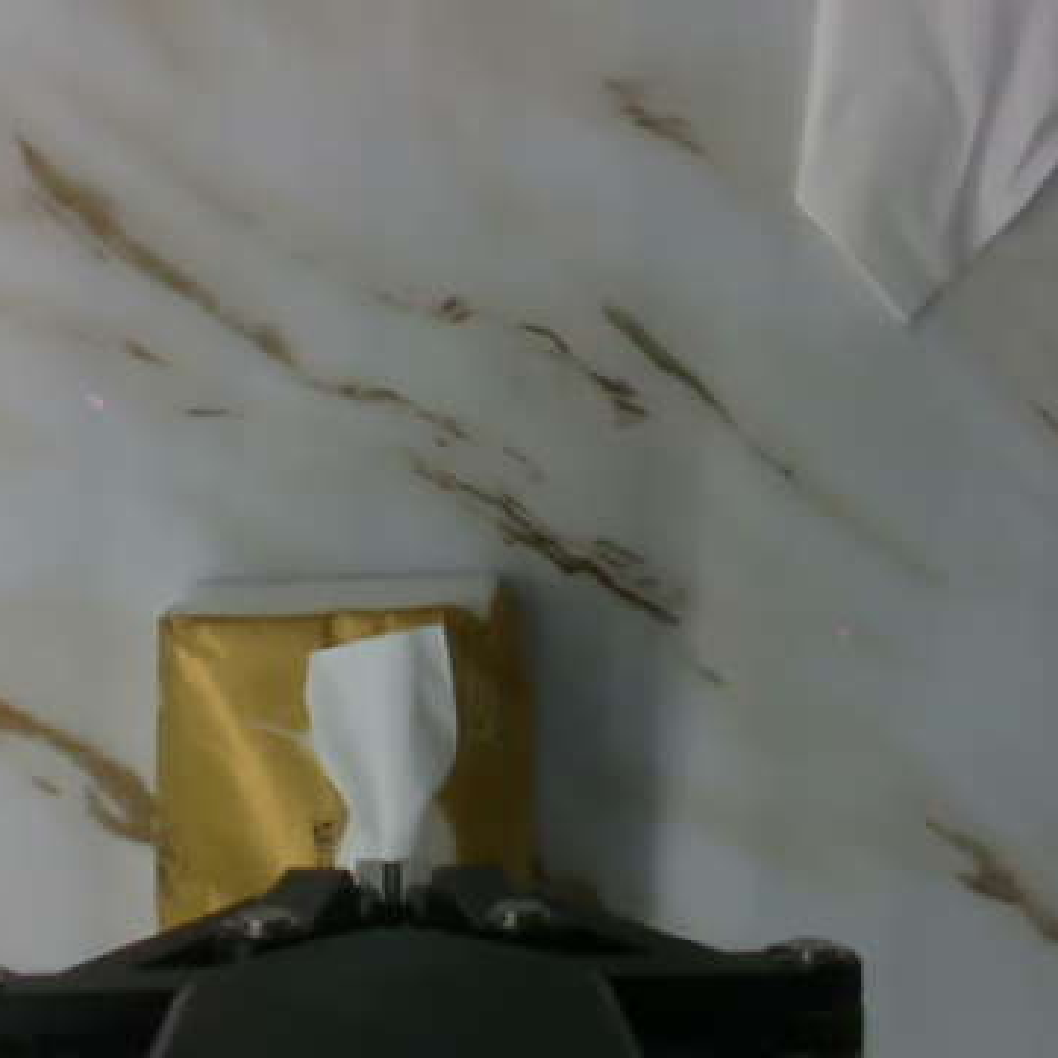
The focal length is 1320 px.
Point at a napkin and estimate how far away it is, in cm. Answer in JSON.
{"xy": [383, 733], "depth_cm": 29.7}
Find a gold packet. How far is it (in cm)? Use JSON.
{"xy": [239, 747], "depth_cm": 32.4}
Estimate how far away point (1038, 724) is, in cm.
37.5
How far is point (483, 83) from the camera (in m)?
0.363
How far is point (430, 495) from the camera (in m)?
0.373
